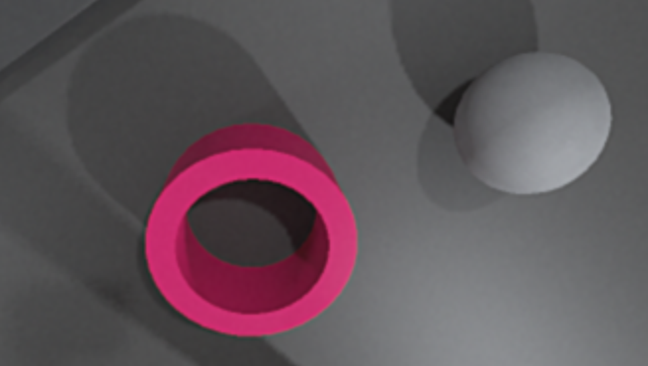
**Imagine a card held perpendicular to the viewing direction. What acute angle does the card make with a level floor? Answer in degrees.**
22

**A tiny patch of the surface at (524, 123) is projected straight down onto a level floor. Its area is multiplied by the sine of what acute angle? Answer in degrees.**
54

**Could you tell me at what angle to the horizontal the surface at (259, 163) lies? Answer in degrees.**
0

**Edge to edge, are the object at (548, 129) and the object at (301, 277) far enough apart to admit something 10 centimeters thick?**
No

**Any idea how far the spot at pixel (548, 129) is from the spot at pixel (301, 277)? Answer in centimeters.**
14

